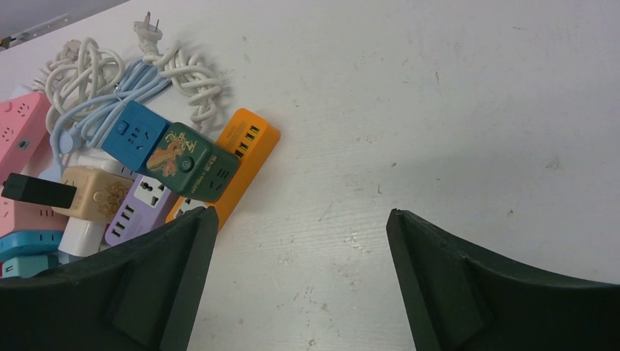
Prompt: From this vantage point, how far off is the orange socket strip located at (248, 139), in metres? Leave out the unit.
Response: 0.340

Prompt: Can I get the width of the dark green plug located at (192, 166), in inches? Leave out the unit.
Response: 2.9

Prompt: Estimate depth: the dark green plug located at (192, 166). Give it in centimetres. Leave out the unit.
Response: 28.0

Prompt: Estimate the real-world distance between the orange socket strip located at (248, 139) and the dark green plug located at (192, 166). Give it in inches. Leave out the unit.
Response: 3.0

